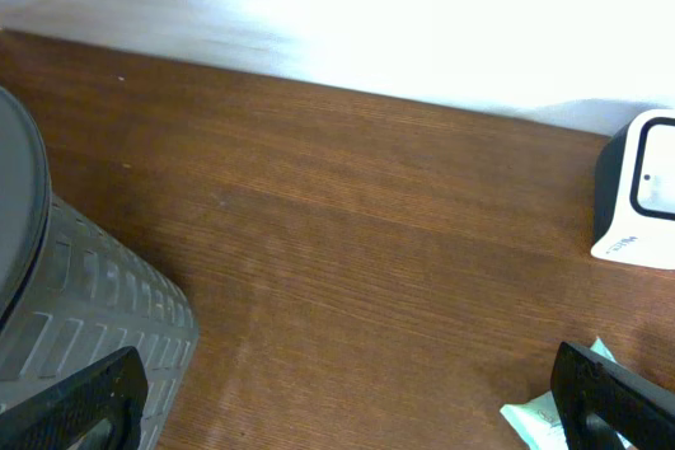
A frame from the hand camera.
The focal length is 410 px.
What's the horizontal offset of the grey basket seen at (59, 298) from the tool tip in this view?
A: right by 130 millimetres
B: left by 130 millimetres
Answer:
B
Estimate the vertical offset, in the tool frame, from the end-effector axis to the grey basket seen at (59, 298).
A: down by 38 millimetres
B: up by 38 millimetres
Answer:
A
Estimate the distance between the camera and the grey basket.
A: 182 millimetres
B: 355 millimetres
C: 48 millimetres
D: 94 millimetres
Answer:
A
